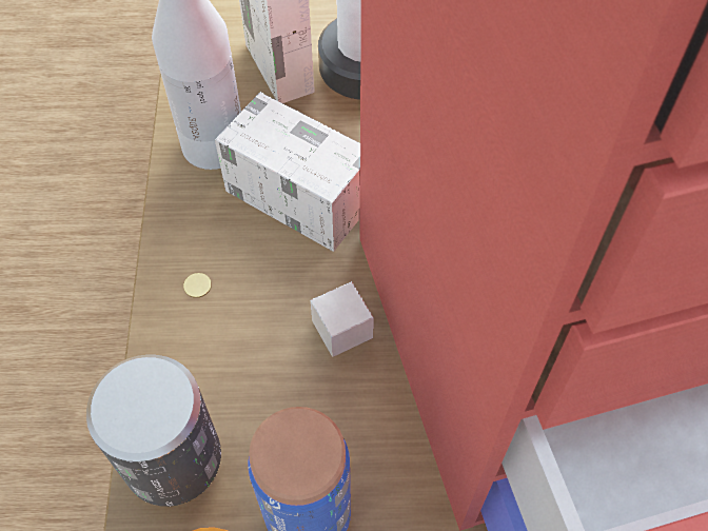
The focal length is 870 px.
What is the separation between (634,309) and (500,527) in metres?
0.292

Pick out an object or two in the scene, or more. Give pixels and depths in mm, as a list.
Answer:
- coin (197, 284): 733 mm
- jar (300, 472): 510 mm
- block (341, 318): 676 mm
- box (293, 170): 705 mm

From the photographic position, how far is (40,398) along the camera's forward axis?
133.6 centimetres

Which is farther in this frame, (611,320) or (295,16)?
(295,16)

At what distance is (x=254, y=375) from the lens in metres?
0.692

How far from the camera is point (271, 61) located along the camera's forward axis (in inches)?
31.35

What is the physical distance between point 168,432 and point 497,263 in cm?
26.8

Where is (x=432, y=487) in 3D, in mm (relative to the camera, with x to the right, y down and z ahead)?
(58, 164, 645)

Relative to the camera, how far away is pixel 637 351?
0.374 m

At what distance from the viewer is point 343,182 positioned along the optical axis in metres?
0.698

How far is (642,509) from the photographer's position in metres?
0.517

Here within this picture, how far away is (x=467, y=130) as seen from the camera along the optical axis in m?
0.385

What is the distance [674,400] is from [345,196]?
297mm

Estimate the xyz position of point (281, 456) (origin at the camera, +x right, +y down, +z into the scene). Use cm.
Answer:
(-4.3, 11.3, 51.5)

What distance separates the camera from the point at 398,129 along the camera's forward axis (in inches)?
20.21

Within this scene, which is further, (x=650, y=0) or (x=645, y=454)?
(x=645, y=454)

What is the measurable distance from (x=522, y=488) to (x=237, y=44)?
55.7cm

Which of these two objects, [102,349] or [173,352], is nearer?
[173,352]
